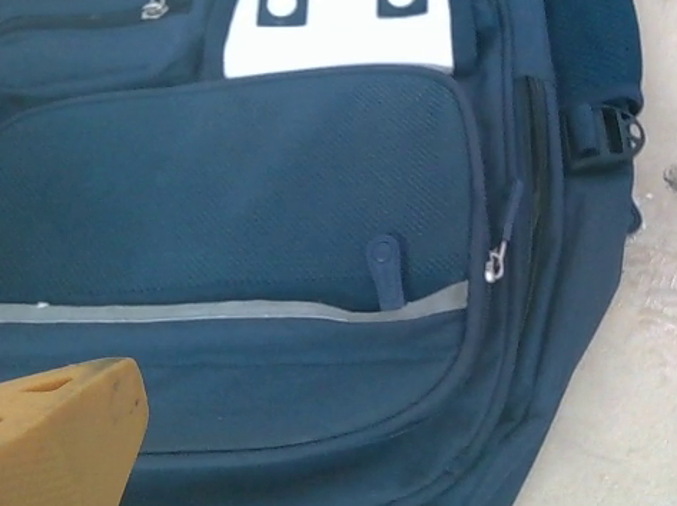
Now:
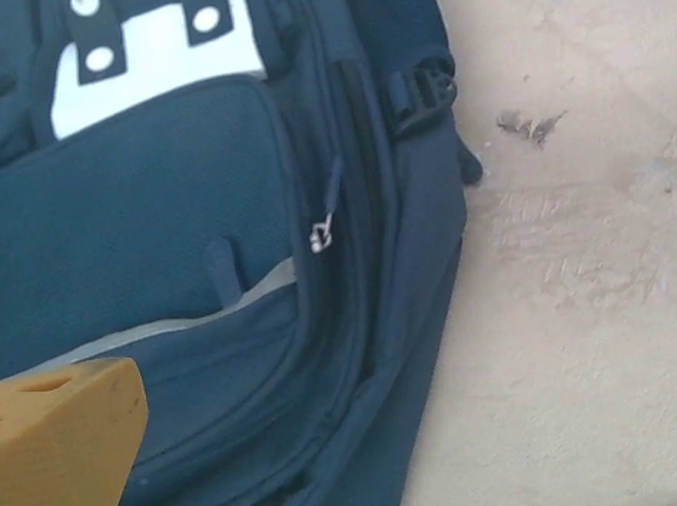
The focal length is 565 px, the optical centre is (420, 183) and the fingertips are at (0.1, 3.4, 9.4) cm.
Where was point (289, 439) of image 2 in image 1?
[423, 465]
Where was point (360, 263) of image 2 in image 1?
[517, 298]
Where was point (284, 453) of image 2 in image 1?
[416, 478]
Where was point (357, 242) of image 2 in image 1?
[516, 273]
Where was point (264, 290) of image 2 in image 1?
[434, 308]
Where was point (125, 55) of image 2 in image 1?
[306, 5]
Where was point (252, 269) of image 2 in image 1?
[417, 278]
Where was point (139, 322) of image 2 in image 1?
[290, 297]
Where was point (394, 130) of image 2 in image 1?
[570, 164]
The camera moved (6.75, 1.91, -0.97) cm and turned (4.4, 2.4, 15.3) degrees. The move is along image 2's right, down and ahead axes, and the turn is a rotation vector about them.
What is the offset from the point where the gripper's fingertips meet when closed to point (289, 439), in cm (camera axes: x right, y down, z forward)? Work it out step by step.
In image 1: (423, 465)
Lens distortion: small
Without the rotation = (423, 465) rotated by (-4.4, -2.4, -15.3) degrees = (482, 512)
Disparity in x = 482 - 289 = 193 px
Pixels from centre = 482 - 420 = 62 px
Depth = (focal length · move right - pixels from centre · move ahead) / disparity = (565 · 6.75 - 62 · (-0.97)) / 193 = (3813.75 - (-60.14)) / 193 = 3873.89 / 193 = 20.1 cm
Right of the camera = (x - centre x) · depth / focal length = (289 - 420) · 20.1 / 565 = -4.7 cm
Down from the camera = (y - centre y) · depth / focal length = (439 - 183) · 20.1 / 565 = 9.1 cm
From the fingertips = (right, down, depth) - fingertips = (-4.7, 9.1, 20.1) - (0.1, 3.4, 9.4) = (-4.8, 5.7, 10.7) cm
If I closed now, would that point be between the fingertips? no
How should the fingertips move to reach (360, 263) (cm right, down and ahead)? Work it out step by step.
In image 1: (517, 298)
Lens distortion: small
Without the rotation = (517, 298) rotated by (-4.4, -2.4, -15.3) degrees = (527, 315)
Disparity in x = 527 - 360 = 167 px
Pixels from centre = 527 - 420 = 107 px
Depth = (focal length · move right - pixels from centre · move ahead) / disparity = (565 · 6.75 - 107 · (-0.97)) / 167 = (3813.75 - (-103.79)) / 167 = 3917.54 / 167 = 23.5 cm
Right of the camera = (x - centre x) · depth / focal length = (360 - 420) · 23.5 / 565 = -2.5 cm
Down from the camera = (y - centre y) · depth / focal length = (263 - 183) · 23.5 / 565 = 3.3 cm
From the fingertips = (right, down, depth) - fingertips = (-2.5, 3.3, 23.5) - (0.1, 3.4, 9.4) = (-2.6, -0.1, 14.1) cm
If I closed now, would that point be between the fingertips? no
